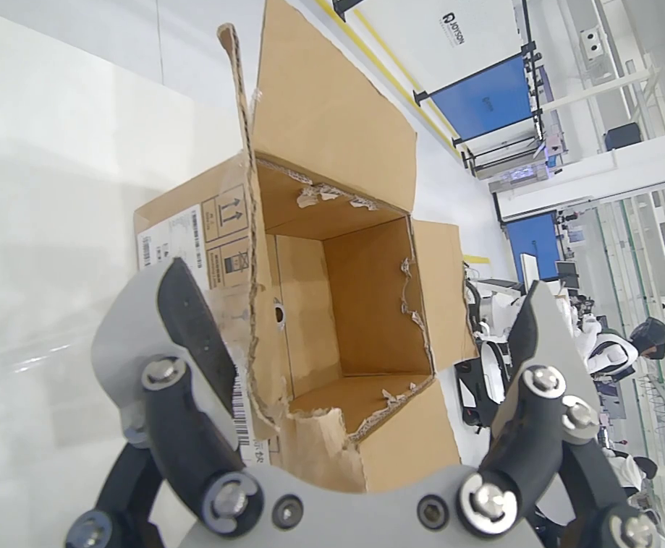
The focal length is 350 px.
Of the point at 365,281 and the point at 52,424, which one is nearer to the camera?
the point at 52,424

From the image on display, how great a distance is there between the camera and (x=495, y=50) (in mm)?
2770

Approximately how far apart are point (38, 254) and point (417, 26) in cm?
304.9

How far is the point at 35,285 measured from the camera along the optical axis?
0.27m

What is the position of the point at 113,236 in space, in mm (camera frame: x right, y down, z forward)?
(-199, -34, 324)

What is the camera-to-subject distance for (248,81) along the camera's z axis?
143.6 centimetres

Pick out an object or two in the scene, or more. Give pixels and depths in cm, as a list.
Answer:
- box (368, 272): 51.9 cm

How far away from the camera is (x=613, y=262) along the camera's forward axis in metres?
5.39

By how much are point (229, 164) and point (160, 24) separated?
122.8cm

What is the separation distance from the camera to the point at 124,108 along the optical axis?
1.156ft

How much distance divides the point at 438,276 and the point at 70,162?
45.6 centimetres

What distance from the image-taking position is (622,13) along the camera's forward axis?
415.8 centimetres

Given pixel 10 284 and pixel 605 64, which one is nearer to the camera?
pixel 10 284

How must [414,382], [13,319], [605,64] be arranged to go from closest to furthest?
[13,319] → [414,382] → [605,64]

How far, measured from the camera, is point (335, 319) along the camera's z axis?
1.817 feet

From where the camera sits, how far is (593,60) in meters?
4.27

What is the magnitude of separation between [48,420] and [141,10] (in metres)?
1.29

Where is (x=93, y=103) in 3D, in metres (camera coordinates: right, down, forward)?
(-0.224, -0.160, 0.328)
